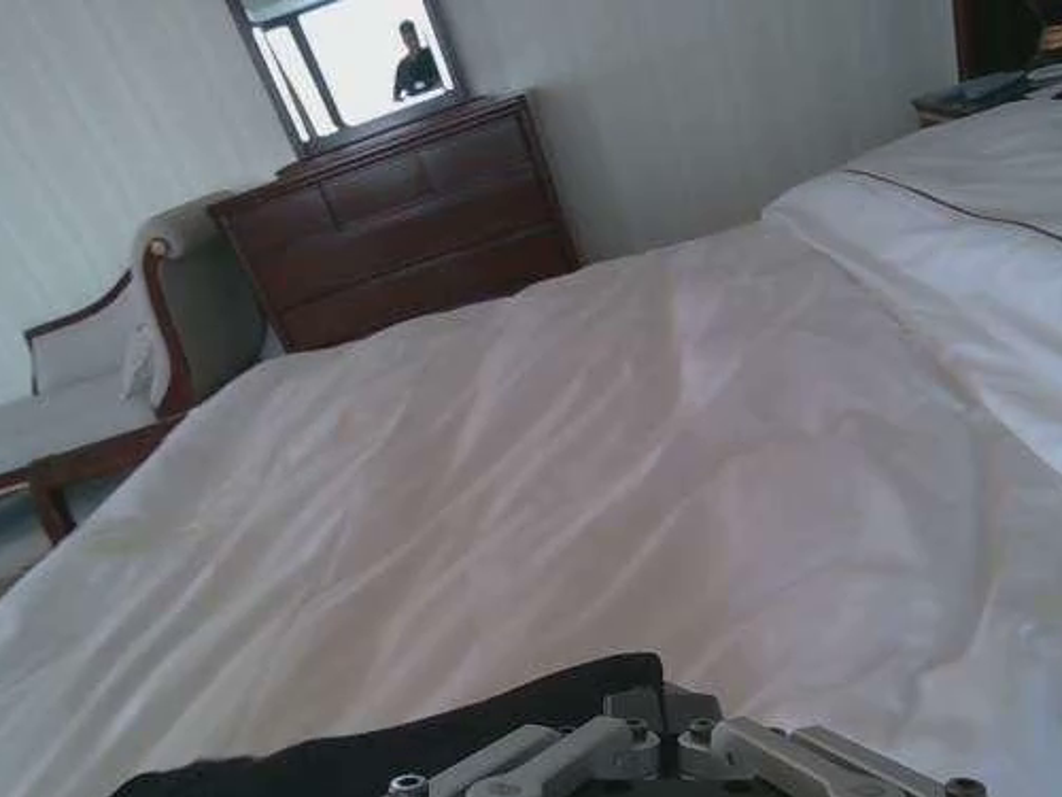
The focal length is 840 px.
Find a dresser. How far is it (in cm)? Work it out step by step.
Pixel: (404, 213)
Edge pixels: (248, 279), (549, 174)
Size in pixels = sqrt((549 - 248)^2 + (279 - 174)^2) = 319 px
Actual size ≈ 110.7 cm
Depth = focal length * actual size / size in pixels = 840 * 110.7 / 319 = 291.5 cm
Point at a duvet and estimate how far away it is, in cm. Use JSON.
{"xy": [651, 470], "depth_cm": 76.7}
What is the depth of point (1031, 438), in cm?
65.2
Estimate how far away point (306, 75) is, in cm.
293.4
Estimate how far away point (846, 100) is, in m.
3.07
